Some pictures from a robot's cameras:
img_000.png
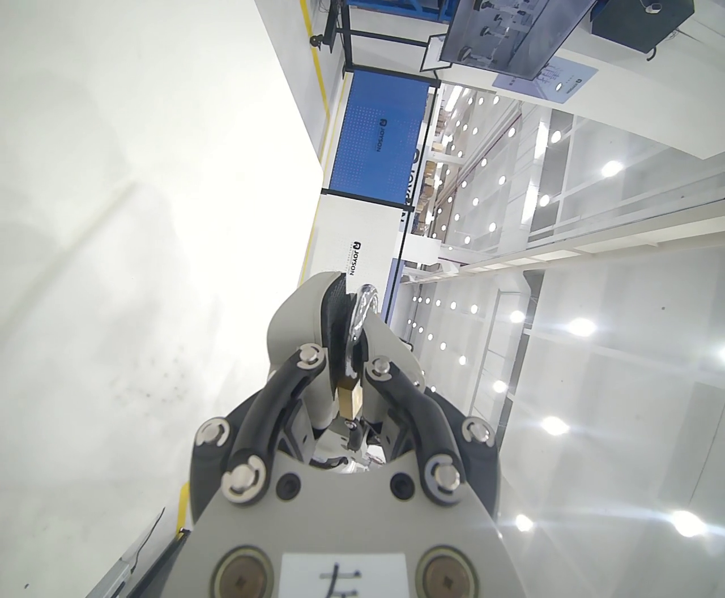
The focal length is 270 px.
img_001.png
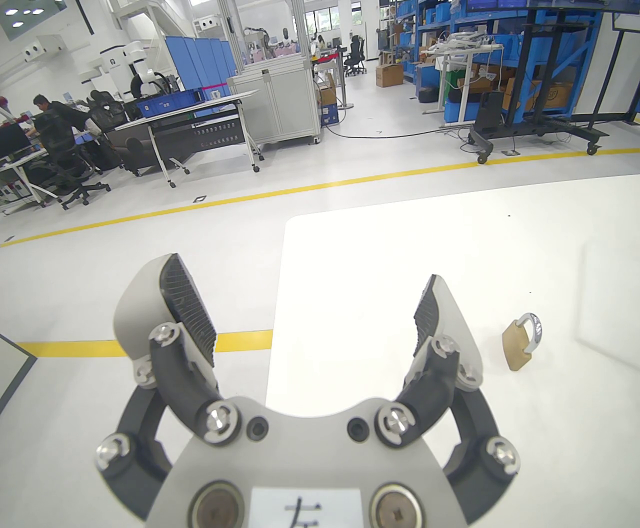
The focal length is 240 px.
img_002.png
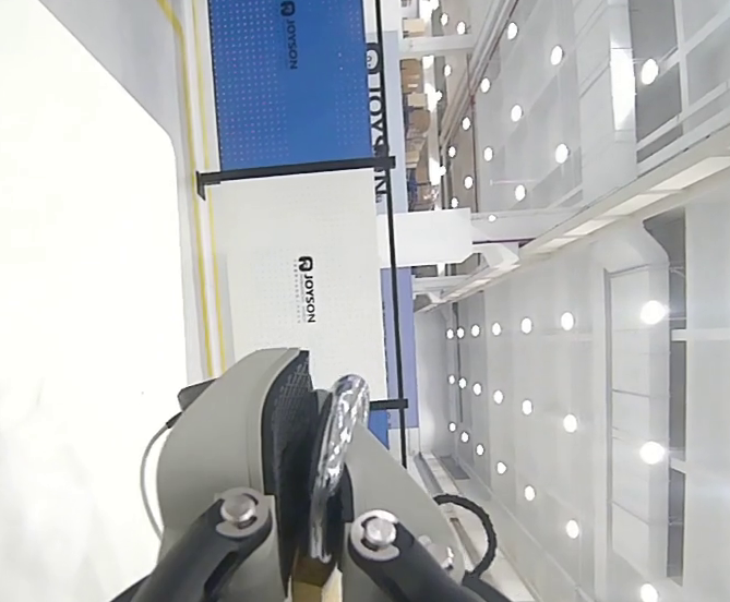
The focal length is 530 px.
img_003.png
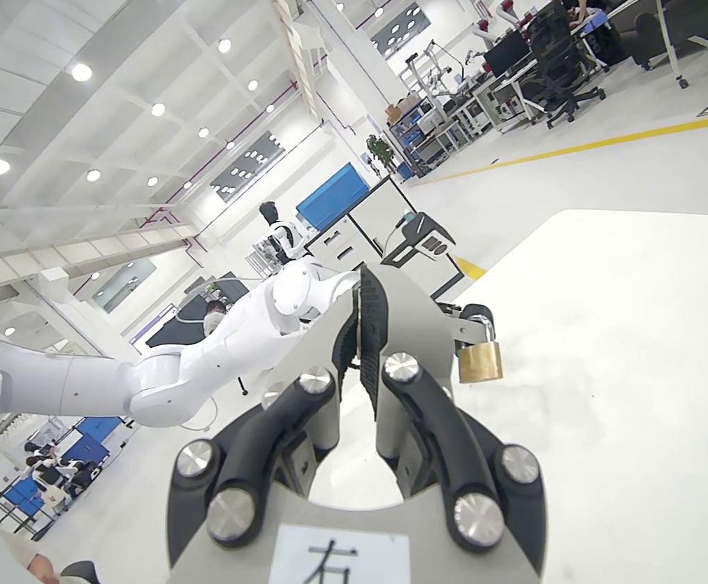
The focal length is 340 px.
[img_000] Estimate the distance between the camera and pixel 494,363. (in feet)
21.8 ft
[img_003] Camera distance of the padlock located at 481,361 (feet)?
1.0 ft
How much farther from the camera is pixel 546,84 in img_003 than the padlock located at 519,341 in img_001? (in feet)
11.6 ft
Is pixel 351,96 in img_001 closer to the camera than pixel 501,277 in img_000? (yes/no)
yes
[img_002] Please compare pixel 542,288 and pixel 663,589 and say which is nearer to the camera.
pixel 663,589
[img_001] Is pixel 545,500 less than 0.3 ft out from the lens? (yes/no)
no
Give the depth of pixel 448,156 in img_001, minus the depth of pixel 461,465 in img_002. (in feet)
-21.9 ft
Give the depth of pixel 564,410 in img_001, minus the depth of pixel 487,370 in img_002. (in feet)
-28.6 ft
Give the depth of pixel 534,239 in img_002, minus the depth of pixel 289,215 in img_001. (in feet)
18.5 ft
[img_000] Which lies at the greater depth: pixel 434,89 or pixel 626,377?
pixel 626,377
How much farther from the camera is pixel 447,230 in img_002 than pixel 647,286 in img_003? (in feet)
22.9 ft
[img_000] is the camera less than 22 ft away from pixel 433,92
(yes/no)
yes
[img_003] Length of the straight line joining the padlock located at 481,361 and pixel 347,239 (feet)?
5.8 ft
